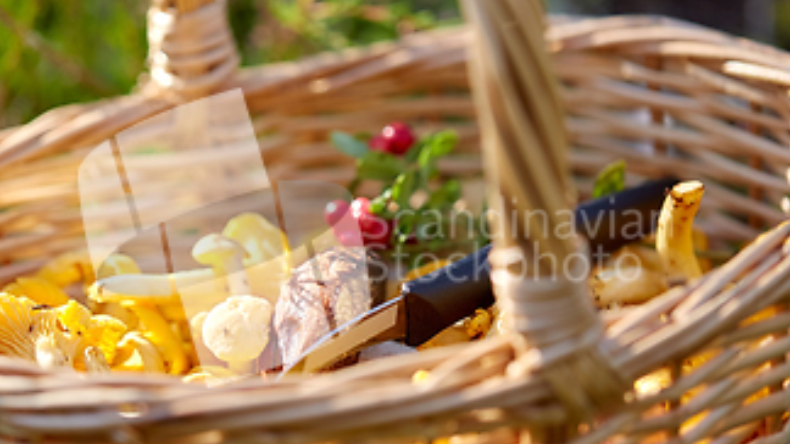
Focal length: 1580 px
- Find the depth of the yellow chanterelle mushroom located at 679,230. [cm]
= 58.9
